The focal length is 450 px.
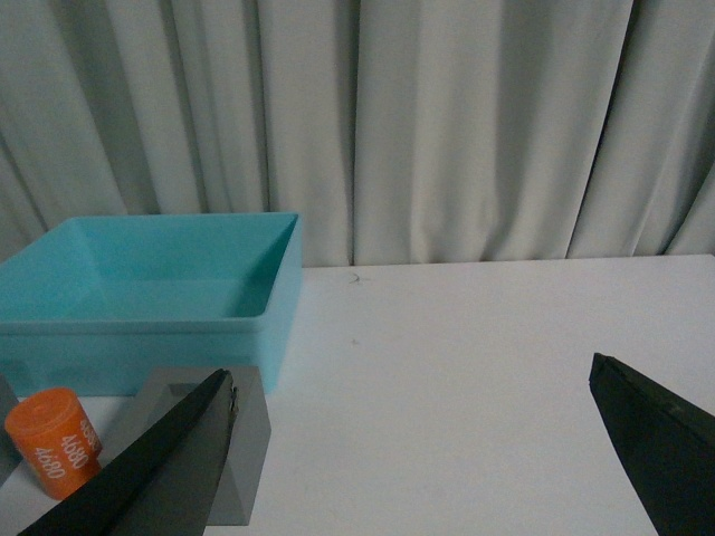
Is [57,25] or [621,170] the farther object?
[621,170]

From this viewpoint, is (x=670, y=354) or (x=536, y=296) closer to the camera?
(x=670, y=354)

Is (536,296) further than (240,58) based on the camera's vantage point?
Yes

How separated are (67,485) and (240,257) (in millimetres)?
327

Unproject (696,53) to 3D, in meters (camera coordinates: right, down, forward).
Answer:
(0.377, -0.245, 0.491)

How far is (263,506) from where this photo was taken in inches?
13.78

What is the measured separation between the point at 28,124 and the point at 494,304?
0.613m

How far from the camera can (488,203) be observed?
2.043ft

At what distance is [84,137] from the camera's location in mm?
542

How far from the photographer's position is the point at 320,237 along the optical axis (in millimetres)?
630

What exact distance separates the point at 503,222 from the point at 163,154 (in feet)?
1.521

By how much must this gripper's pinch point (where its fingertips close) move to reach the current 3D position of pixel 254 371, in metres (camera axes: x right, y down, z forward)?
(-0.092, 0.057, 0.259)

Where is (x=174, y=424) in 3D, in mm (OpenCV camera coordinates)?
(-33, 27, 79)

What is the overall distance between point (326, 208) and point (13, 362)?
0.381 metres

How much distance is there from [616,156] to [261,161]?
451 millimetres

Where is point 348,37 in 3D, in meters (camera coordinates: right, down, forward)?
(-0.011, -0.266, 0.499)

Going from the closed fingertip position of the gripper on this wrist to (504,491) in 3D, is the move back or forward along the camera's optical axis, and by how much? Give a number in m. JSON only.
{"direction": "forward", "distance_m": 0.256}

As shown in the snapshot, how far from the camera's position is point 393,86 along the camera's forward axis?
513mm

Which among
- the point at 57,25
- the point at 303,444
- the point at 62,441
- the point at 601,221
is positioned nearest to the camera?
the point at 62,441

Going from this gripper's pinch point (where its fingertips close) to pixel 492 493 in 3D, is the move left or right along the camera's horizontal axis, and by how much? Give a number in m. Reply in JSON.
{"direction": "right", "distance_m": 0.100}

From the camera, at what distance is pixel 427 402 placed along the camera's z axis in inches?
17.19

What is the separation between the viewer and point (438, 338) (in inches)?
20.42

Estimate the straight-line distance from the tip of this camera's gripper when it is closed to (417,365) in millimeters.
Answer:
393

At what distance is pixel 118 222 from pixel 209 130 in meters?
0.181

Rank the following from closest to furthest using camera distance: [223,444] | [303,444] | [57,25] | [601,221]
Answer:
[223,444], [303,444], [57,25], [601,221]

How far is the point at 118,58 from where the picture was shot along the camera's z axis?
1.638 ft

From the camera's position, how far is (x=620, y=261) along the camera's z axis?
656mm
